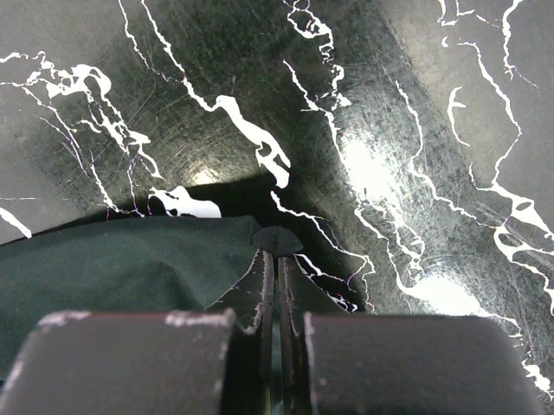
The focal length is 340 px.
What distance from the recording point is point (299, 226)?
0.589ft

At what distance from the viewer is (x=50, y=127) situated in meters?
0.164

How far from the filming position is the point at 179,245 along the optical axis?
0.181 m

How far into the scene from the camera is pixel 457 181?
162 millimetres

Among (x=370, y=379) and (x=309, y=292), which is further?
(x=309, y=292)

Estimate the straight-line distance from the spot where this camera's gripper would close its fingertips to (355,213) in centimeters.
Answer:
5.0

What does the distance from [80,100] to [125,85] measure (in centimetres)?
2.4

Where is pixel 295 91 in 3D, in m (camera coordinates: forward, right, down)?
(0.149, 0.007, -0.053)

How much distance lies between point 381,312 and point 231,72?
15.6 centimetres

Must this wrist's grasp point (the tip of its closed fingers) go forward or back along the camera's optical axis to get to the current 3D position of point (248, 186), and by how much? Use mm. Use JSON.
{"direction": "forward", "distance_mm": 22}

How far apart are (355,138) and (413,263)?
78 millimetres

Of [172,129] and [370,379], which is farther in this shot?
[172,129]

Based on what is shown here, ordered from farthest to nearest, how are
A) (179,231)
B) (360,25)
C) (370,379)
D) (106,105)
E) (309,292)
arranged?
(179,231), (106,105), (360,25), (309,292), (370,379)

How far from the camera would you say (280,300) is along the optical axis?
0.091 meters

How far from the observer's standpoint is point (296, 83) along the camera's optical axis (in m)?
0.147

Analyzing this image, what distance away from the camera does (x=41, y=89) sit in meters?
0.156

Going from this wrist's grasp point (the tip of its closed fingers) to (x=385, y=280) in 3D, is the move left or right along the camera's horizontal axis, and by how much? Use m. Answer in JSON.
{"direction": "right", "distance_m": 0.061}

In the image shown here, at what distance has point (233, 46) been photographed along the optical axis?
0.467 ft

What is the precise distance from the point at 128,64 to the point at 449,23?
5.34 inches

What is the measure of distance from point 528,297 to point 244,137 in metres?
0.182

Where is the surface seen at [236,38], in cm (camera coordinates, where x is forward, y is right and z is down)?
(14.1, -1.8, -7.2)

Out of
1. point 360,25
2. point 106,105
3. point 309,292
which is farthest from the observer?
point 106,105

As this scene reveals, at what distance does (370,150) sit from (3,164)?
18.7 centimetres

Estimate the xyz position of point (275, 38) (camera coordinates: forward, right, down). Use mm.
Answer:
(140, -2, -72)

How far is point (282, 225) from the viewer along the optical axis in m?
0.180

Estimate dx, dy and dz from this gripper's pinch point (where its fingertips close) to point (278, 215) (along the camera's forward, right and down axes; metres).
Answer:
(0.028, 0.001, -0.017)
